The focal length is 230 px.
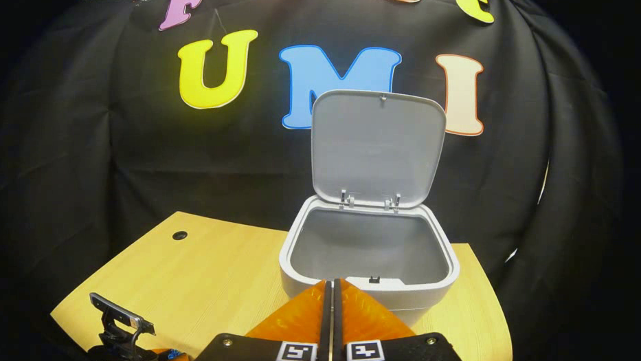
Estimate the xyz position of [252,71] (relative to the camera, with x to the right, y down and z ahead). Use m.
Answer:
(-0.198, -0.355, 0.537)

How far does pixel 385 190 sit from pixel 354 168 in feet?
0.215

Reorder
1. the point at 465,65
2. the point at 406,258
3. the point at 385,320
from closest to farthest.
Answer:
1. the point at 385,320
2. the point at 406,258
3. the point at 465,65

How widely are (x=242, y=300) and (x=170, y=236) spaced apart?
37.6cm

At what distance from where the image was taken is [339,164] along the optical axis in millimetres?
327

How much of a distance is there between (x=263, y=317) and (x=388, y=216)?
1.127ft

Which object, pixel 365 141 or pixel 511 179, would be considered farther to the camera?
pixel 511 179

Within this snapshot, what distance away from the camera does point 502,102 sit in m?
0.468

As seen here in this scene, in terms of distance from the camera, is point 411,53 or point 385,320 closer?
point 385,320

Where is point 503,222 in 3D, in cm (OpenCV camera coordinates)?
(67.9, 16.9, 59.1)

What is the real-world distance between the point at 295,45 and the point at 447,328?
875 millimetres

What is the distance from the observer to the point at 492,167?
21.62 inches

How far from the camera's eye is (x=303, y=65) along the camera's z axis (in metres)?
0.523

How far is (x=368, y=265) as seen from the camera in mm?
393

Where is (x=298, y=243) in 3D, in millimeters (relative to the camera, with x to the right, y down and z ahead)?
(-28, 88, 262)

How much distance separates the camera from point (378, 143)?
302 millimetres

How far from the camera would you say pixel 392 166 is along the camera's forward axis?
1.042 ft

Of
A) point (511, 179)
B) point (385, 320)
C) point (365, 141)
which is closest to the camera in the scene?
point (385, 320)

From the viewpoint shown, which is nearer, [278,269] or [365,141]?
[365,141]

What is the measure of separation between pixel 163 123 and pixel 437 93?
88.4 cm

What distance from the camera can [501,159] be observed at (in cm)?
53.2

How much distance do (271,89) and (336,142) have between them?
1.230 ft

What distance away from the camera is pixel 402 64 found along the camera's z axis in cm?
49.1
